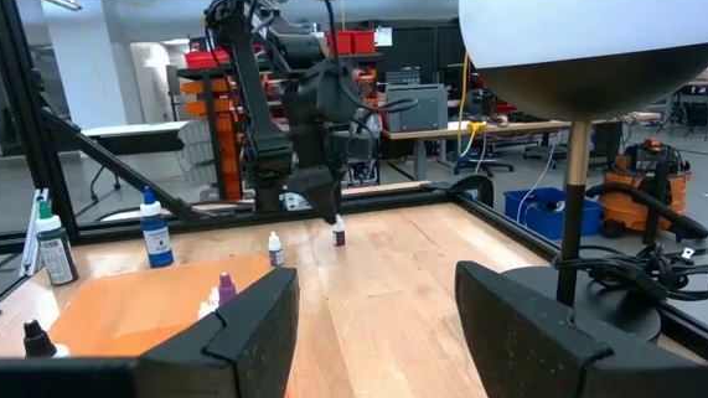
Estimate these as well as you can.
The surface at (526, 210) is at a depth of 270.8 cm.
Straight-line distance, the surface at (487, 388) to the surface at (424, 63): 432.0 cm.
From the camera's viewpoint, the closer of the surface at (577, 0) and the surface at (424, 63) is the surface at (577, 0).
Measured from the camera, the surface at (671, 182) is 260.2 cm away.
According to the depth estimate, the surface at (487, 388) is 8.9 cm from the camera.
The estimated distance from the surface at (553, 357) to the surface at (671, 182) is 322.1 cm.
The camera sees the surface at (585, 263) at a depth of 39.5 cm.
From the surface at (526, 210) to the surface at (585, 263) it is 249.0 cm.
